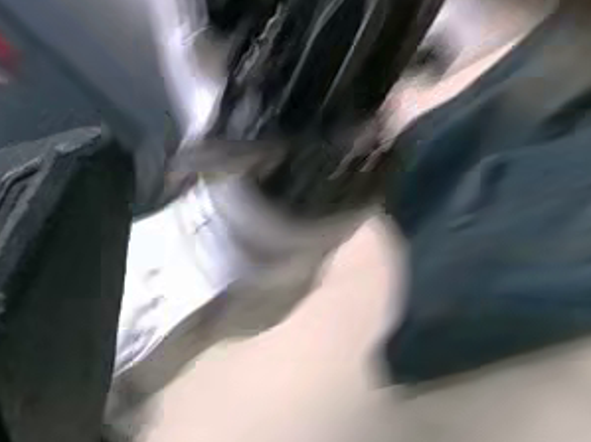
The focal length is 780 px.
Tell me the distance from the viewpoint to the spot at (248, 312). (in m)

0.301 metres

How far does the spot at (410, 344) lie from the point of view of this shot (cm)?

40.9 centimetres

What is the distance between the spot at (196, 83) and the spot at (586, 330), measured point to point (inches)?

7.6 inches

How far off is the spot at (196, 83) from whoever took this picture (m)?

0.254 metres

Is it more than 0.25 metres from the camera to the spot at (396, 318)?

yep

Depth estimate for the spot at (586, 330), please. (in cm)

32.3 centimetres

